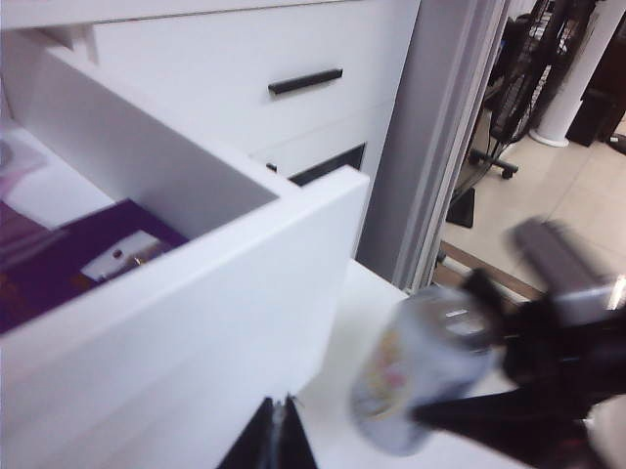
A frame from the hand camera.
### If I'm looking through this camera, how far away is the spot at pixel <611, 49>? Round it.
298 cm.

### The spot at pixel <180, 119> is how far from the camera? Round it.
32 cm.

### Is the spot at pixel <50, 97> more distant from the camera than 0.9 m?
No.

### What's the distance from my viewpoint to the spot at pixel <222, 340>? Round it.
22 cm.

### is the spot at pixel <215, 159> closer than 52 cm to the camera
Yes.

